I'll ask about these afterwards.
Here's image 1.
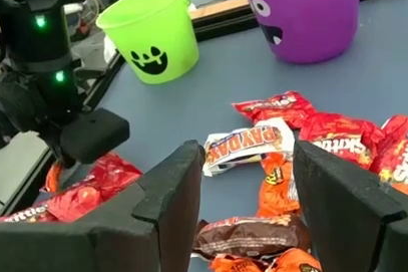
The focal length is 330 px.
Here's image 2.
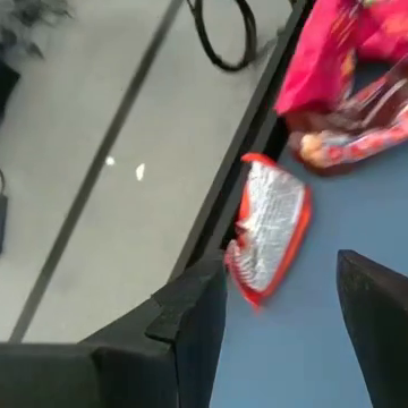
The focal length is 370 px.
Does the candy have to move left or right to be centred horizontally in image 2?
left
